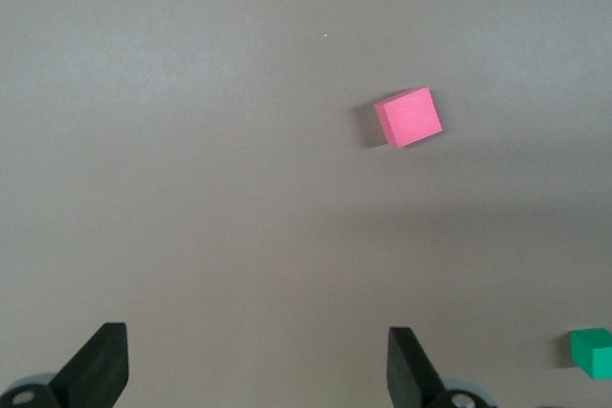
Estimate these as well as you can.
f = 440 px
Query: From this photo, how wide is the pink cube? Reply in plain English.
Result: To fit around the pink cube, the fingers should spread 67 mm.
